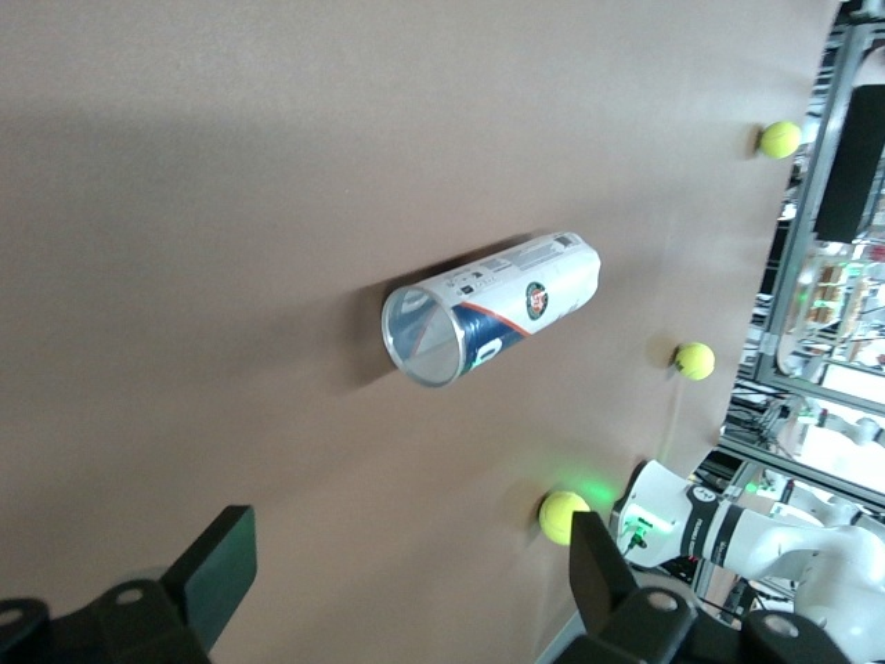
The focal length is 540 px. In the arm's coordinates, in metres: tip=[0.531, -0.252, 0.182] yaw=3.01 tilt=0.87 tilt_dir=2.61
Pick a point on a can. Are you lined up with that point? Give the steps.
Can: pixel (450, 321)
Going straight down, the gripper lands at: (163, 369)
Offset right in the image ≈ 0.162 m
Offset up in the image ≈ -0.007 m (measured parallel to the ground, though from here the point appears above the landing spot)
Image right, in the arm's axes = (cos(yaw), sin(yaw)) = (cos(3.01), sin(3.01)) = (-0.991, 0.131)
Image up, in the arm's axes = (-sin(yaw), cos(yaw)) = (-0.131, -0.991)
Move = offset right × image right + offset up × image up = 0.162 × (-0.991, 0.131) + (-0.007) × (-0.131, -0.991) = (-0.160, 0.028) m
Target = tip + move = (0.531, -0.252) + (-0.160, 0.028) = (0.371, -0.224) m
Distance to move = √((-0.160)² + 0.028²) = 0.162 m
Lined up (within 0.02 m)? 0.162 ≥ 0.02, so no
